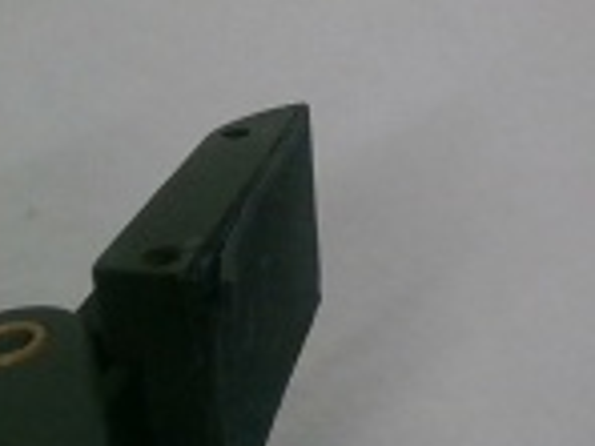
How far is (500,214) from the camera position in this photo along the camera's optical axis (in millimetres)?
179

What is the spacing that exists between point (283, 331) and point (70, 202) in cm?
7.8

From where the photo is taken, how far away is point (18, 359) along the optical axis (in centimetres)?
7.5

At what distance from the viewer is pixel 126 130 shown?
171 mm

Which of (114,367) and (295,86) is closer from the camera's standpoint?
(114,367)

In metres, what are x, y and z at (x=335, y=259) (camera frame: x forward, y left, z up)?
(0.168, -0.008, -0.007)

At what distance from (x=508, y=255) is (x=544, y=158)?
0.027 meters

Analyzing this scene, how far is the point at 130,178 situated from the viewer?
0.548 feet

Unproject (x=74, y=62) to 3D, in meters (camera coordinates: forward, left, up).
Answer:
(0.175, 0.041, 0.031)

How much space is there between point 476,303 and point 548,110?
0.053m

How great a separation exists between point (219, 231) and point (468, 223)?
0.107 metres

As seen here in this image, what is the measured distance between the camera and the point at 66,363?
0.074 metres

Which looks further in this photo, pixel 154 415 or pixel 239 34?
pixel 239 34

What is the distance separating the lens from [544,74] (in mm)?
199

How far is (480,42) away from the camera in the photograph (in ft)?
0.651

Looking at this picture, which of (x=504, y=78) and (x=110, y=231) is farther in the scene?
(x=504, y=78)

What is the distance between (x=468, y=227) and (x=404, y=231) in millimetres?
14

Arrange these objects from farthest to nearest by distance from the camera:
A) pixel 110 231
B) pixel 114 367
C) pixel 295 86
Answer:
pixel 295 86 > pixel 110 231 > pixel 114 367

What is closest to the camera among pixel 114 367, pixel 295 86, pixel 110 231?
pixel 114 367

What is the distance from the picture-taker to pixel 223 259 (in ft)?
0.253

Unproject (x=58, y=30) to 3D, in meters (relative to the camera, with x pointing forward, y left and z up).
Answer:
(0.177, 0.044, 0.037)

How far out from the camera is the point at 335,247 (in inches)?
6.66
